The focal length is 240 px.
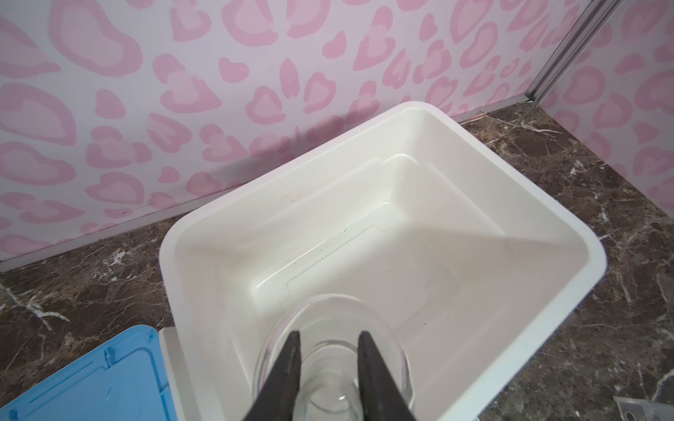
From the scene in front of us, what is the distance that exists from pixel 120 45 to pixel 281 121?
8.08 inches

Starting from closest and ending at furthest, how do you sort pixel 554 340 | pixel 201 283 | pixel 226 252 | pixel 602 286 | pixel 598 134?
pixel 201 283 → pixel 226 252 → pixel 554 340 → pixel 602 286 → pixel 598 134

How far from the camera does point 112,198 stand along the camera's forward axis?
39.0 centimetres

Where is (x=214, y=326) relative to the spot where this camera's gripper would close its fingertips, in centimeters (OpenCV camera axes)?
(-9.7, 4.3, 10.9)

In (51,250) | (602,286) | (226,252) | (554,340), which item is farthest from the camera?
(51,250)

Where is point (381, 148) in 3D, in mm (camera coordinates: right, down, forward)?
(68, -74, 302)

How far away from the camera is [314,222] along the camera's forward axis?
1.058 feet

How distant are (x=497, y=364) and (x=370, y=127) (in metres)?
0.23

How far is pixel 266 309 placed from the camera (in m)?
0.34

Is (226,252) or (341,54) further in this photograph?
(341,54)

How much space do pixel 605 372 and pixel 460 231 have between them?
0.802ft

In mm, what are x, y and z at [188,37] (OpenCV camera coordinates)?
(-160, -186, 271)

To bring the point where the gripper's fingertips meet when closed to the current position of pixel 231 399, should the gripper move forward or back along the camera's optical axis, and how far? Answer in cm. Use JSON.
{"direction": "forward", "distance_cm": 7.5}

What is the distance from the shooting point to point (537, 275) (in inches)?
8.79

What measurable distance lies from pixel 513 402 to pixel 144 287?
52.3cm

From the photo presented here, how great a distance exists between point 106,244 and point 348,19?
502 millimetres

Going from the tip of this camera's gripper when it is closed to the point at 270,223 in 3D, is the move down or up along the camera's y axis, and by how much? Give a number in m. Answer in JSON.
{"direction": "up", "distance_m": 0.036}

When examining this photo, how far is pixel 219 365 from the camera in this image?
17.7cm

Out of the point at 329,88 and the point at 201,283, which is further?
the point at 329,88

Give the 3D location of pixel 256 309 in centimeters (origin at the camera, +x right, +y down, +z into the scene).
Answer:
(-10.1, 13.1, 33.4)

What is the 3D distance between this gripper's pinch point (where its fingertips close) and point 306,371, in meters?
0.01

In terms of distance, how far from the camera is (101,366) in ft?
1.01

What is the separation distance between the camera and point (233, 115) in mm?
360

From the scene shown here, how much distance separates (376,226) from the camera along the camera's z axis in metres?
0.40

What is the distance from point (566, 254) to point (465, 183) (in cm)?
10.8

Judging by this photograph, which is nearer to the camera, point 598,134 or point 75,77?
point 75,77

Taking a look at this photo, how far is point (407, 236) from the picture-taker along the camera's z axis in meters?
0.39
